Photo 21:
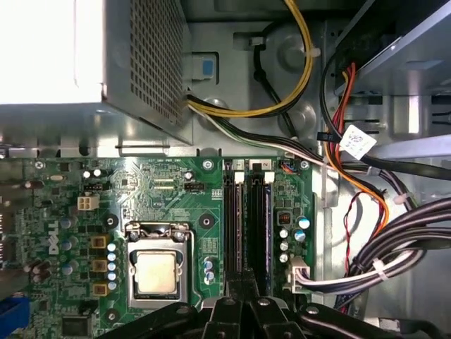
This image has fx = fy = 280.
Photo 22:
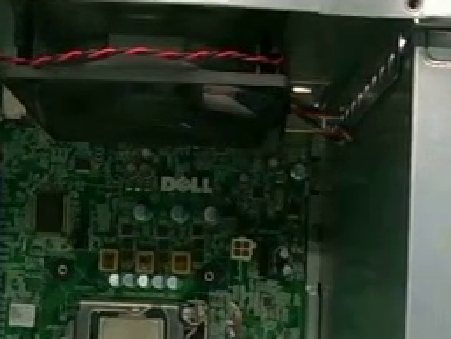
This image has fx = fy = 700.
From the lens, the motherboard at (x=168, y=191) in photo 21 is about 8.4 inches away.
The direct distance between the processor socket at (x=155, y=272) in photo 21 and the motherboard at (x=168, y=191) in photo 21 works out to 2.4 inches.
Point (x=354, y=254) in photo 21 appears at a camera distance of 8.6 inches.
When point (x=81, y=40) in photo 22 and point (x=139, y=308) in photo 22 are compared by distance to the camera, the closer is point (x=81, y=40) in photo 22.
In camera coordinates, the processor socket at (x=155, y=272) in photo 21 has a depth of 8.2 inches.
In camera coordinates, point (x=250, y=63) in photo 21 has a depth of 8.7 inches.
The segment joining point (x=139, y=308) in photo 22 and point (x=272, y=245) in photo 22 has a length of 3.0 inches.
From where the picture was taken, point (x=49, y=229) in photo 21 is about 8.6 inches away.
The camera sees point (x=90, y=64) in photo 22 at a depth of 8.6 inches.
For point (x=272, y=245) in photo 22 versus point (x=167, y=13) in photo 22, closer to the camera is point (x=167, y=13) in photo 22.
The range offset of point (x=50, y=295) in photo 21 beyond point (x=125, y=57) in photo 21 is 5.2 inches.
